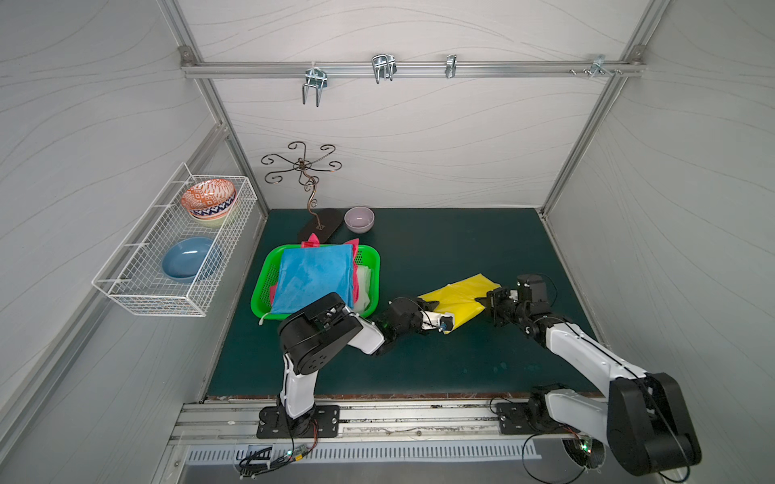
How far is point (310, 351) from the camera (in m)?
0.483
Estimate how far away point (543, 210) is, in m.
1.260
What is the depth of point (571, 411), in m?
0.581
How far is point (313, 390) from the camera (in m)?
0.618
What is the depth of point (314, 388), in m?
0.624
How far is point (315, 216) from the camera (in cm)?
110.7
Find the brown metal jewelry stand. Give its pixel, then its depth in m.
(309, 181), 0.985 m
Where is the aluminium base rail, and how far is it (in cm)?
(422, 422), 76.2 cm
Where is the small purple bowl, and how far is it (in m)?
(359, 220), 1.161 m
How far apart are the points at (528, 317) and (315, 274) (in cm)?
61.9
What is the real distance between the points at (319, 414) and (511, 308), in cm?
56.6
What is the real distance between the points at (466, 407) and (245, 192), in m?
0.815
